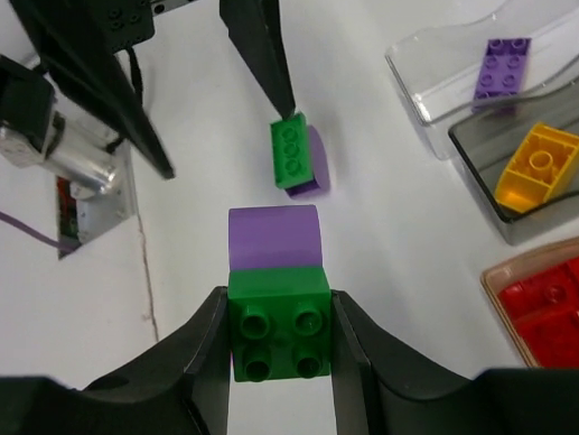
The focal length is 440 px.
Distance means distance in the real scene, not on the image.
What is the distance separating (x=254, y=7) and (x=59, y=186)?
491mm

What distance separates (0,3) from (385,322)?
0.780 meters

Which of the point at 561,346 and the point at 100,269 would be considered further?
the point at 100,269

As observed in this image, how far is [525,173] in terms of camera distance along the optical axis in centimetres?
29.6

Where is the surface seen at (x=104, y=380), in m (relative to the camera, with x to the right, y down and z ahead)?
(-0.033, 0.029, 0.077)

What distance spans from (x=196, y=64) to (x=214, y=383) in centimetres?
52.4

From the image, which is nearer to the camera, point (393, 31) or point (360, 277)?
point (360, 277)

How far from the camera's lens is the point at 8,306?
562 mm

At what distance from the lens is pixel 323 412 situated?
0.337 metres

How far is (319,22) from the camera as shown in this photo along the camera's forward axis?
484 millimetres

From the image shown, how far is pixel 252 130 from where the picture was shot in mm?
475

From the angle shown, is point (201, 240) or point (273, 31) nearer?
point (273, 31)

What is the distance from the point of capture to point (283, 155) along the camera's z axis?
1.258ft

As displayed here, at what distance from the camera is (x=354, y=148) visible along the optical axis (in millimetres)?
408

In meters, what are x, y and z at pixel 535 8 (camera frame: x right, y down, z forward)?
(0.207, -0.175, 0.374)

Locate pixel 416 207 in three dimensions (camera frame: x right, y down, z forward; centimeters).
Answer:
(10.4, -0.8, 36.1)

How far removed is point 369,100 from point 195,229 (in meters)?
0.217

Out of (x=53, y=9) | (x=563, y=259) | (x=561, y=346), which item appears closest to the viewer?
(x=53, y=9)

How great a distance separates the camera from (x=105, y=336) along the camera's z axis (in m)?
0.464

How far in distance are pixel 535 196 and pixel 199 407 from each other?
277 mm

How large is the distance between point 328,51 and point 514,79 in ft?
0.641

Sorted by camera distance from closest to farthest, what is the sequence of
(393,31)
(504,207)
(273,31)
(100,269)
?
(273,31) → (504,207) → (393,31) → (100,269)

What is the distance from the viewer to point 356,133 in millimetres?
412
